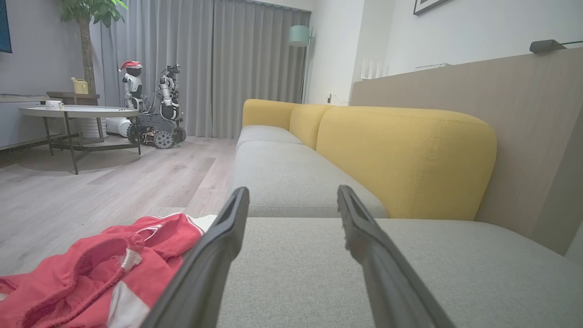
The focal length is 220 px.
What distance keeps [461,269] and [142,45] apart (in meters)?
4.231

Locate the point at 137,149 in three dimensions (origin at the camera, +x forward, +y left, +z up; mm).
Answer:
(2438, 1703, 276)

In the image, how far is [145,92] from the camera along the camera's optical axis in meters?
3.328

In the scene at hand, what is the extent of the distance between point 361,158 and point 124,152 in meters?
2.396

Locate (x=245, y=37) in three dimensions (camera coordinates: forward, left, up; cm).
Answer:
(336.0, 70.1, 208.4)

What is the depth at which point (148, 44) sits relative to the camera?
315.6cm

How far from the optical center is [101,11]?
2.335m

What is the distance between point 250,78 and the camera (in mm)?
3535

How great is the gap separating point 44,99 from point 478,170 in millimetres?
3203

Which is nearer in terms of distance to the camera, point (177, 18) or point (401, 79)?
point (401, 79)

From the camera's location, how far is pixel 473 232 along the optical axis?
0.563 meters

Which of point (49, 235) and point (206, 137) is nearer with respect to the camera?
point (49, 235)

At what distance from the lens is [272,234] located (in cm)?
45.8

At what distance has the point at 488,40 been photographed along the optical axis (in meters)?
1.039

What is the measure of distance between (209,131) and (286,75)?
61.20 inches

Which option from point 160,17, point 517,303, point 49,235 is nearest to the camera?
point 517,303

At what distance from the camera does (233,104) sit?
11.835 feet

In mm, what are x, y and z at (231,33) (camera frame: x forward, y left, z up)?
(3312, 899, 2128)

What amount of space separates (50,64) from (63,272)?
3.320 metres

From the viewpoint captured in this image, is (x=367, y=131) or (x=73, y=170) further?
(x=73, y=170)

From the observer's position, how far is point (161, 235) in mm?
358

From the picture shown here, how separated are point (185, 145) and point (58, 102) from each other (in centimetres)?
142.6

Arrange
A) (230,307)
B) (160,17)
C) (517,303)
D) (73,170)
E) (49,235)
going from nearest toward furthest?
(230,307)
(517,303)
(49,235)
(73,170)
(160,17)
